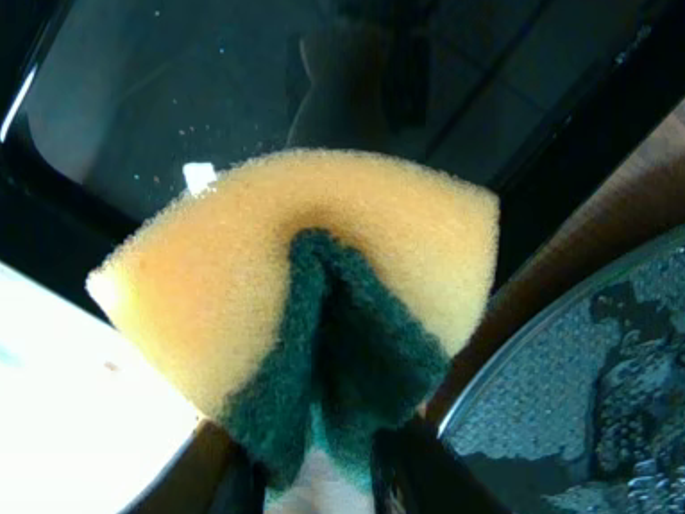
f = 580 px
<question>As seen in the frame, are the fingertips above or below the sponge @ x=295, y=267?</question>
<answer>below</answer>
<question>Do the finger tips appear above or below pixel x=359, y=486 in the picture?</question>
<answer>above</answer>
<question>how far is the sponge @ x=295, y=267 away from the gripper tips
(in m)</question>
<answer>0.034</answer>
